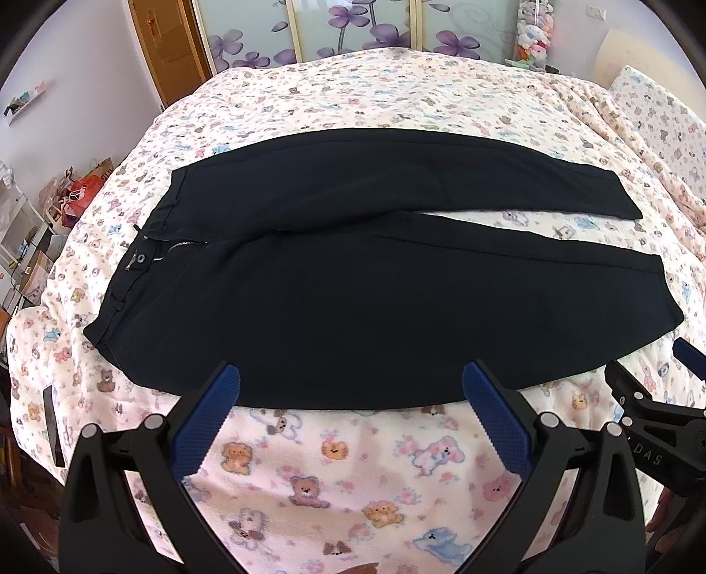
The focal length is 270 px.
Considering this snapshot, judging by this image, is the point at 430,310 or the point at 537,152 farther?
the point at 537,152

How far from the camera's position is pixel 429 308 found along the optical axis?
0.800ft

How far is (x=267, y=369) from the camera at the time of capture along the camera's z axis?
0.729 ft

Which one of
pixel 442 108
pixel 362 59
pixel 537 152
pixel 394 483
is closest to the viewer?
pixel 394 483

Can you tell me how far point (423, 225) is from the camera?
0.290m

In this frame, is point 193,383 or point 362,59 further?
point 362,59

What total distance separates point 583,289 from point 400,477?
290 mm

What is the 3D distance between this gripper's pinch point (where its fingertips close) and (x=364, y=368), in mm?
96

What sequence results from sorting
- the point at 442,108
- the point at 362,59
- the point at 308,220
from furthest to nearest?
the point at 362,59
the point at 442,108
the point at 308,220

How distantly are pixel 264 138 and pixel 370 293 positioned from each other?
0.396 metres

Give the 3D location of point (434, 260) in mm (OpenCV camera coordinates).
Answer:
(85, -29, 270)

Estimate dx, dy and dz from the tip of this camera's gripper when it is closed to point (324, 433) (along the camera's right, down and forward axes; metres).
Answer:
(-0.022, 0.082, 0.064)

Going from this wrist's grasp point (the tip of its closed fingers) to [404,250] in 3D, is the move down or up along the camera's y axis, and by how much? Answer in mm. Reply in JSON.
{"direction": "up", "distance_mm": 75}

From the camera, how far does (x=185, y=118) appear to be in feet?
1.841

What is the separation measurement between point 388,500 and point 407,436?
0.185 feet

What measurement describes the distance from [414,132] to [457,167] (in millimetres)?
112

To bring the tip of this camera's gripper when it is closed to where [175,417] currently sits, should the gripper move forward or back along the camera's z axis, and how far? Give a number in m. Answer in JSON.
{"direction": "back", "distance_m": 0.065}

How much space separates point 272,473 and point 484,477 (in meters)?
0.175

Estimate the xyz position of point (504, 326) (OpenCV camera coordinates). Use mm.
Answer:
(145, 37, 229)

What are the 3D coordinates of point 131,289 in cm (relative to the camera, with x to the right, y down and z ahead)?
(-29.5, 0.1, 27.2)

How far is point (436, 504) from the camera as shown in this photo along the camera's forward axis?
15.5 centimetres

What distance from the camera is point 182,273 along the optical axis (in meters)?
0.270

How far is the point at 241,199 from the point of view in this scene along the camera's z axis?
1.103ft

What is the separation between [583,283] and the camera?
0.795 feet

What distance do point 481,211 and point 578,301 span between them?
169mm

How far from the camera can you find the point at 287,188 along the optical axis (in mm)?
332

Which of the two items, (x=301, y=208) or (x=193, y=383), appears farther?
(x=301, y=208)
